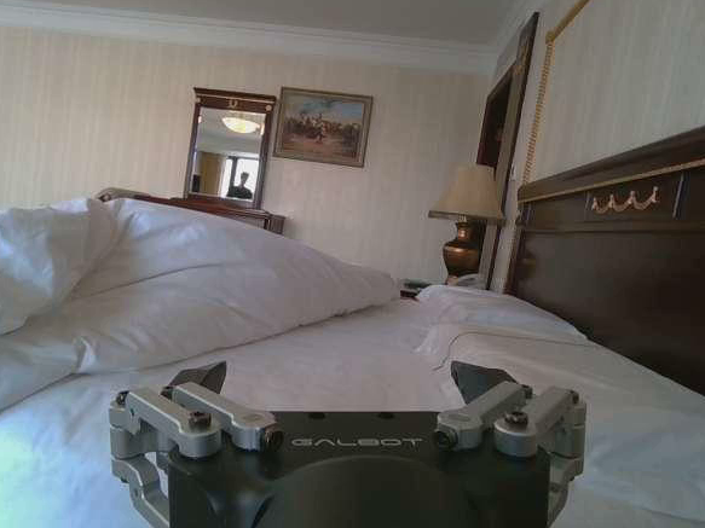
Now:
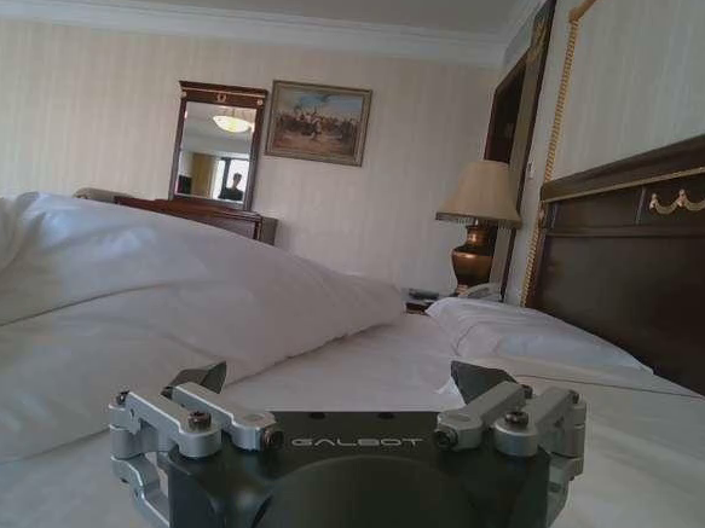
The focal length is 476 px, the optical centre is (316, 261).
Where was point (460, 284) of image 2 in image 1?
[450, 275]
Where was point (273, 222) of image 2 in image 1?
[281, 220]
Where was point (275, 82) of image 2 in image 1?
[282, 89]
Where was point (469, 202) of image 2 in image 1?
[458, 201]
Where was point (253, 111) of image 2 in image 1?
[262, 116]
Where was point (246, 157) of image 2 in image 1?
[253, 157]
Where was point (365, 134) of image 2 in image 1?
[367, 138]
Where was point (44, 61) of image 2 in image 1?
[66, 68]
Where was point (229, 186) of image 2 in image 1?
[236, 184]
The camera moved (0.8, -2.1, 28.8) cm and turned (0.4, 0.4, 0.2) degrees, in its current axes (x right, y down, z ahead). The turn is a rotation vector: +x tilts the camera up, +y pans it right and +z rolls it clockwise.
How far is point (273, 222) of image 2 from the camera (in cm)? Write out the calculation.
Match in image 1: (281, 220)
Lens distortion: small
Without the rotation = (281, 220) rotated by (-0.4, -0.4, -0.2) degrees = (278, 223)
Parallax in x = 278 - 273 = 5 px, too small to triangulate
Depth ≈ 383.5 cm
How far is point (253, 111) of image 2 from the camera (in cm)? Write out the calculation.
Match in image 1: (262, 116)
Lens distortion: small
Without the rotation = (262, 116) rotated by (-0.4, -0.4, -0.2) degrees = (258, 120)
Parallax in y = 120 - 111 = 9 px, too small to triangulate
Depth ≈ 381.8 cm
